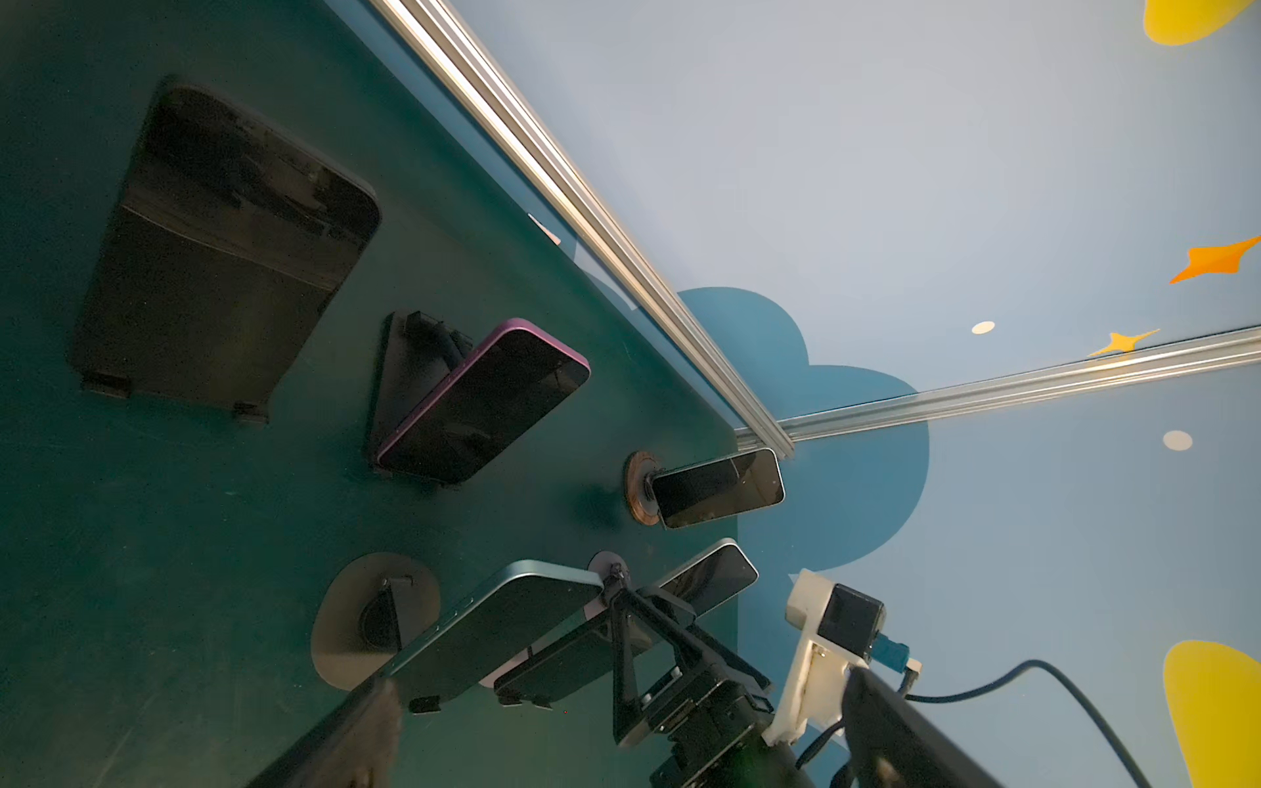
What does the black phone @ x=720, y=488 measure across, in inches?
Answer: 2.6 in
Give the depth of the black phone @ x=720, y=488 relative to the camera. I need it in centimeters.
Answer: 50.1 cm
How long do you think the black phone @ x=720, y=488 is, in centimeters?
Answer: 14.1 cm
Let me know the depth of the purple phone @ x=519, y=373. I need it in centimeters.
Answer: 26.1 cm
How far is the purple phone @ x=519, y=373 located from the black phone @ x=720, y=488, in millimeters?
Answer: 310 mm
